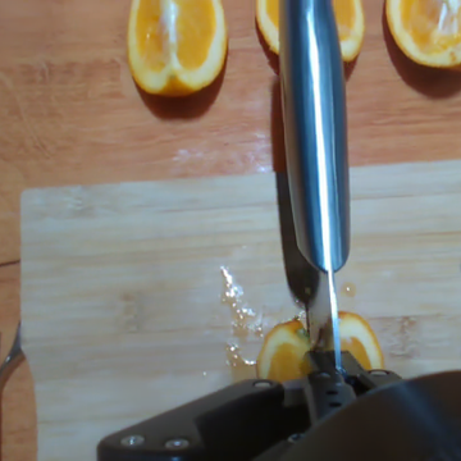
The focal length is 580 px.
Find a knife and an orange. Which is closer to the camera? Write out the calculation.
Knife: at (313, 81), depth ~ 20.4 cm
Orange: at (176, 39), depth ~ 27.7 cm
Compare the depths: 20.4 < 27.7
Closer: knife
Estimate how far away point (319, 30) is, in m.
0.205
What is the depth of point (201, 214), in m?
0.283
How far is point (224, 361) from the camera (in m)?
0.273
